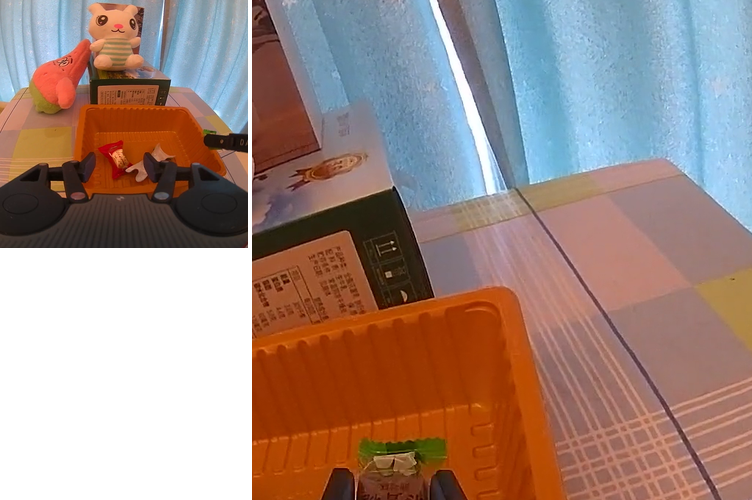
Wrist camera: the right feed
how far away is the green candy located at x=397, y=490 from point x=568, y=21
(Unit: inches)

22.2 in

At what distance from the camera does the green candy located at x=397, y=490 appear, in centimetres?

12.5 cm

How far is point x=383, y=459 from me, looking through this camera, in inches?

5.1 in

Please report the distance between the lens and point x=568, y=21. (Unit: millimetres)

579 mm

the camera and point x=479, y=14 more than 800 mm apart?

nope

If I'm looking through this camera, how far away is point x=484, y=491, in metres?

0.270 m

